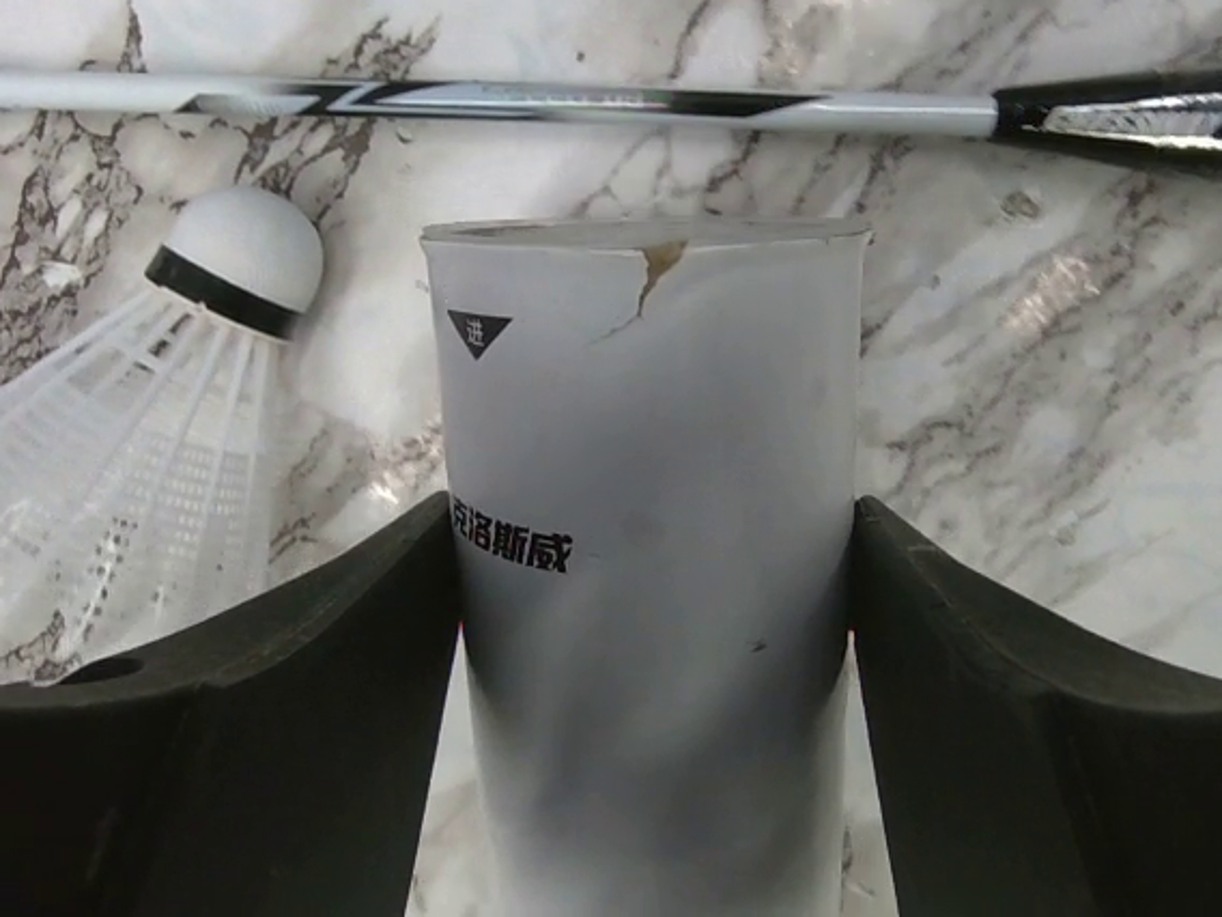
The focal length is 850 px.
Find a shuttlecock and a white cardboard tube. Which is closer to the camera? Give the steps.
Shuttlecock: pixel (183, 377), depth ≈ 14.8 cm
White cardboard tube: pixel (648, 379), depth ≈ 10.1 cm
Depths: 10.1 < 14.8
Closer to the camera: white cardboard tube
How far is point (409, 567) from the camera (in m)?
0.115
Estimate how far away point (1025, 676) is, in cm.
7.3
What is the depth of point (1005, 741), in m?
0.073
